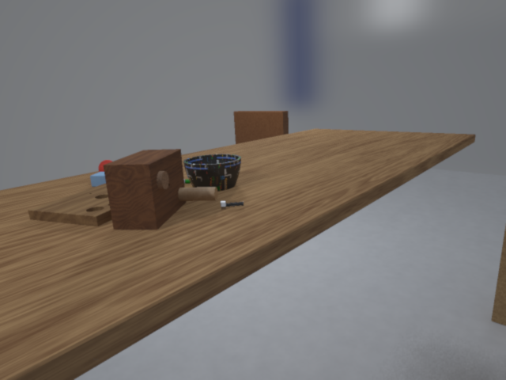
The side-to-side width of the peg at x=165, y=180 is 1in.
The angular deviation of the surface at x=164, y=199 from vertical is 0°.
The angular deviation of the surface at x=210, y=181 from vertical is 18°.
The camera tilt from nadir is 75°.
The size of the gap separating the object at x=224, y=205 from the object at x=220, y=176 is 4in.
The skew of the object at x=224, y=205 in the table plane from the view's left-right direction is 7°.
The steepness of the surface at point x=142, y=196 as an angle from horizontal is 90°.
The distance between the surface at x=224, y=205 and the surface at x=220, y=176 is 4in.
